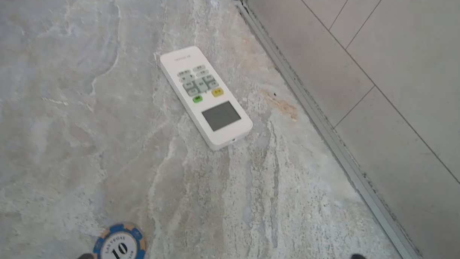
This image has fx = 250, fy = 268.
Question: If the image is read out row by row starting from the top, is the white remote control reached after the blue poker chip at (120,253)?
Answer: no

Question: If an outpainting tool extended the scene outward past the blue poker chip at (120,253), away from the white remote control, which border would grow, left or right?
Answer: left

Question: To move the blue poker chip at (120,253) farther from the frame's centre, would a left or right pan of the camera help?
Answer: right

